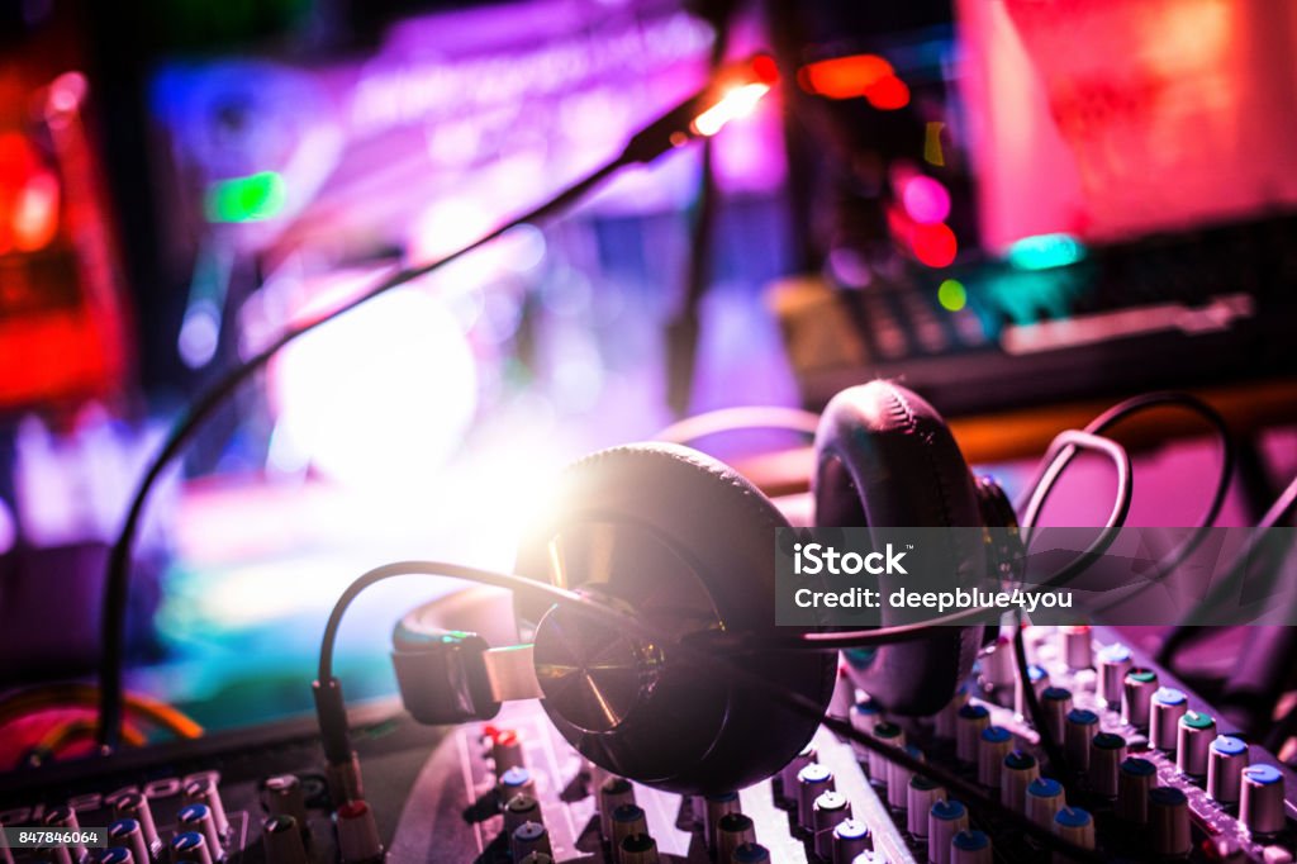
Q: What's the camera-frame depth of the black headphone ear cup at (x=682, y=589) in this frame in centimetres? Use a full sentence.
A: In this image, the depth of the black headphone ear cup at (x=682, y=589) is roughly 33.3 centimeters.
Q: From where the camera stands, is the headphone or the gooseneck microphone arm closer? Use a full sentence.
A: From the camera's viewpoint, the closer of the headphone and the gooseneck microphone arm is the headphone.
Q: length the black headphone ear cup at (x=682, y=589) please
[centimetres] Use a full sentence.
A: The length of the black headphone ear cup at (x=682, y=589) is about 9.7 centimeters.
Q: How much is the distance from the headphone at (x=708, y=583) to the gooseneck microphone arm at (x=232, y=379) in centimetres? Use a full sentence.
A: Measured in 3D, the distance from the headphone at (x=708, y=583) to the gooseneck microphone arm at (x=232, y=379) is 20.4 centimeters.
